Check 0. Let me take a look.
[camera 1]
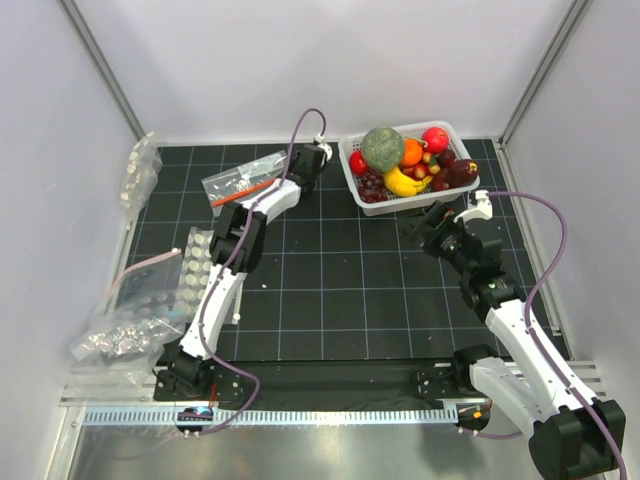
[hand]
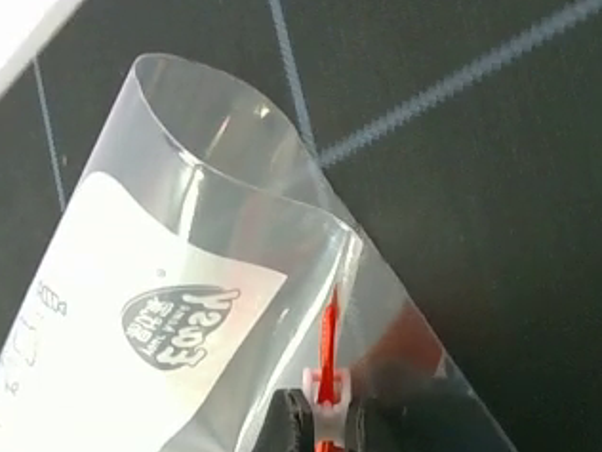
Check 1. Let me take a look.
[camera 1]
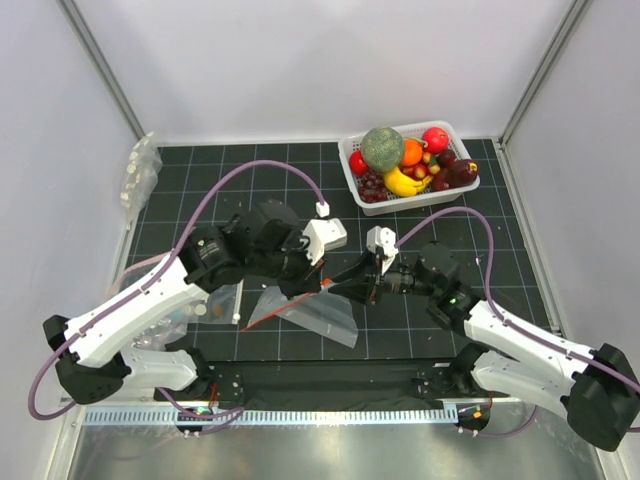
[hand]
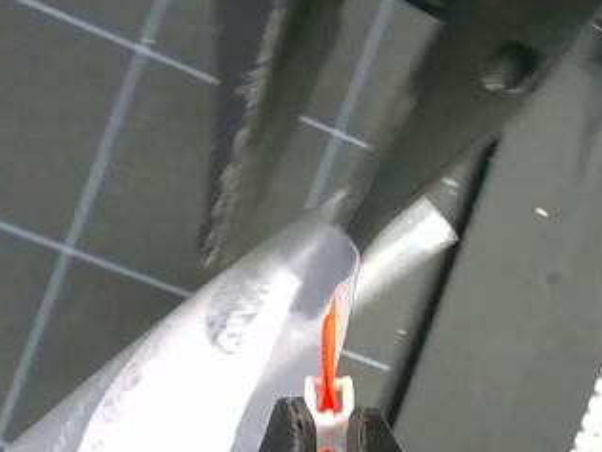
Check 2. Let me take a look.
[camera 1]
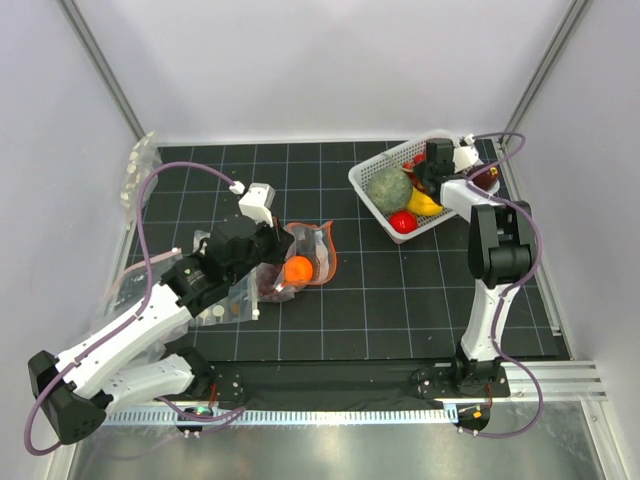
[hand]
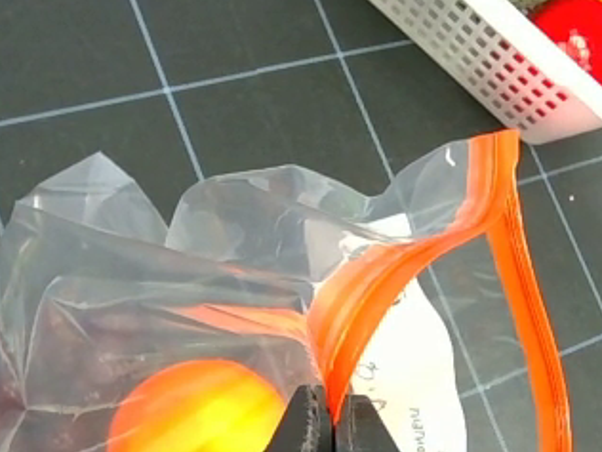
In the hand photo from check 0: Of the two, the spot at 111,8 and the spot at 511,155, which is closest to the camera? the spot at 511,155
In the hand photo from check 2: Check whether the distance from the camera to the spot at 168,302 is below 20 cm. no
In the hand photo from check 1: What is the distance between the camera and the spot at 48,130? 39.1 cm
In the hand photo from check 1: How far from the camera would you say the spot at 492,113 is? 13.2 cm
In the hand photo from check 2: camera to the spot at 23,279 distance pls 37.0 cm
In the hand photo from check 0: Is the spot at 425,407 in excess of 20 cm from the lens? no
